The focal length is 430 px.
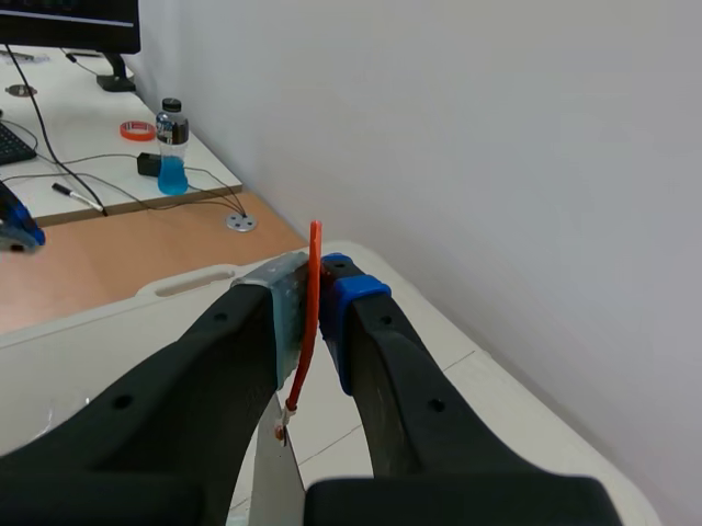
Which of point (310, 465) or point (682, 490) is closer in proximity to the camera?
point (310, 465)

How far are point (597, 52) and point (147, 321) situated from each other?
1.986ft

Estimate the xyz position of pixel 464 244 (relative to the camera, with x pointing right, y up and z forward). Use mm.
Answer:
(176, 25, 707)

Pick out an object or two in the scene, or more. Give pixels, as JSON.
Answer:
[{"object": "orange handle", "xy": [313, 330]}]

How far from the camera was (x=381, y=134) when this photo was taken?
772 mm

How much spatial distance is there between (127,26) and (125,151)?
1.233 ft

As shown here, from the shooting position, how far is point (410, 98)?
2.312ft

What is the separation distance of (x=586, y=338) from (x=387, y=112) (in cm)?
47.9

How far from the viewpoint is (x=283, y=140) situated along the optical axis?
39.15 inches

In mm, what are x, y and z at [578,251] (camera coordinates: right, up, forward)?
(297, 12, 574)

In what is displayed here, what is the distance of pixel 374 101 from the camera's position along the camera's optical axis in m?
0.76

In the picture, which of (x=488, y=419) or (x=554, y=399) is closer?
(x=488, y=419)

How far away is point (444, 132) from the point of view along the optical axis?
0.68 m

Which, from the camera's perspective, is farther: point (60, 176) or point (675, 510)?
point (60, 176)

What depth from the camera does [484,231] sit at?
67.4cm

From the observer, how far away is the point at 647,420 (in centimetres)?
55.9

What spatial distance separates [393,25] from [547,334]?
1.788 feet

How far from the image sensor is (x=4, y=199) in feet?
1.02
